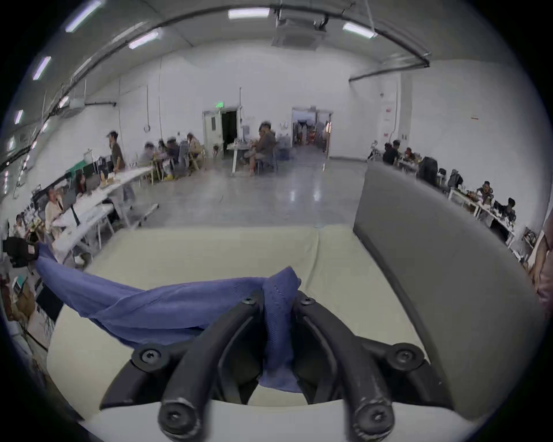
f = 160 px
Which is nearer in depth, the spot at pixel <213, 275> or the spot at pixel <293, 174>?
The spot at pixel <213, 275>
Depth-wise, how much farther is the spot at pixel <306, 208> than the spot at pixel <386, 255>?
About 1.81 m
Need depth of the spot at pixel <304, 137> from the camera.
About 6.18 m
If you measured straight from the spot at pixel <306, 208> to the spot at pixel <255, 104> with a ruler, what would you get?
About 5.19 m
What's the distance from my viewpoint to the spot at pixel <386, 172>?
About 0.73 m
